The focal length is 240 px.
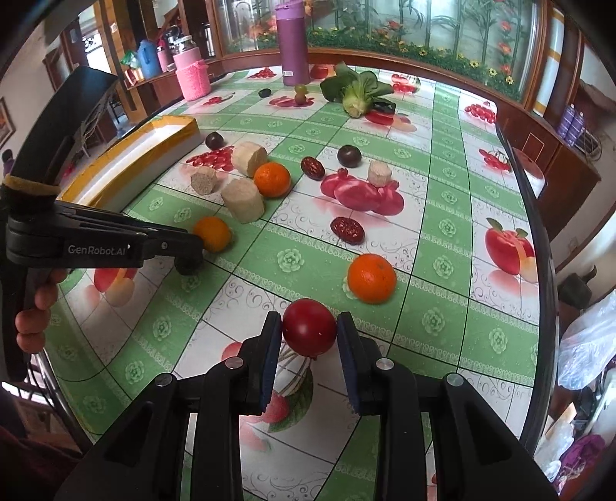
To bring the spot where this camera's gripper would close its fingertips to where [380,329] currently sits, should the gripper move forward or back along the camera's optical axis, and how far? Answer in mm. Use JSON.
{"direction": "forward", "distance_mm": 29}

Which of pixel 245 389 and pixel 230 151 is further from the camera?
pixel 230 151

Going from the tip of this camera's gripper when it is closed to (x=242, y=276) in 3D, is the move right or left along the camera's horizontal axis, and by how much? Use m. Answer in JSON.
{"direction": "left", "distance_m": 0.053}

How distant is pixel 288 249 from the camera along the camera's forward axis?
199mm

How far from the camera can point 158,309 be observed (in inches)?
6.80

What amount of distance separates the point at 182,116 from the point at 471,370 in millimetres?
476

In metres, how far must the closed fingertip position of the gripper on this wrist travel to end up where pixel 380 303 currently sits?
0.07

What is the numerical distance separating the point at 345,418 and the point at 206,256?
0.17 metres

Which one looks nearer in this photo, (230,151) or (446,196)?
(446,196)

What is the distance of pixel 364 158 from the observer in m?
0.27

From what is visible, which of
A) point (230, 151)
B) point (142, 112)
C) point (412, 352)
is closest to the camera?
point (412, 352)

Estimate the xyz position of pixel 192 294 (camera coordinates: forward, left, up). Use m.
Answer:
(0.180, 0.094, -0.031)

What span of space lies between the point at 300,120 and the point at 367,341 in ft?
1.13

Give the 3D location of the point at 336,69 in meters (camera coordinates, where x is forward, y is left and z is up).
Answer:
(0.309, -0.052, 0.320)

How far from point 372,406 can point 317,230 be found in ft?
0.53

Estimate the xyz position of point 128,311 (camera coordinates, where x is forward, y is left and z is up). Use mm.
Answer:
(172, 166, -51)

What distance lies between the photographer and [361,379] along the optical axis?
2.78 inches

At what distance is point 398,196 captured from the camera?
0.748ft

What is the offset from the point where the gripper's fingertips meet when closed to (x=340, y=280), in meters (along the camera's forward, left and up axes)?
(0.052, -0.025, 0.019)

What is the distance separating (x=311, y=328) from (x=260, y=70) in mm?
718

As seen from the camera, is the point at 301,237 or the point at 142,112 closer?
the point at 301,237

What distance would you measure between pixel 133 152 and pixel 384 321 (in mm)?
503

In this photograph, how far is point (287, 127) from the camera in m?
0.32

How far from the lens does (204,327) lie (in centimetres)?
16.4

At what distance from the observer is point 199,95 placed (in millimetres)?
458

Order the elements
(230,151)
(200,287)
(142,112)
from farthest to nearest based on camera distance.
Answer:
(142,112)
(230,151)
(200,287)

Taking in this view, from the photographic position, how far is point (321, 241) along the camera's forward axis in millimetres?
202
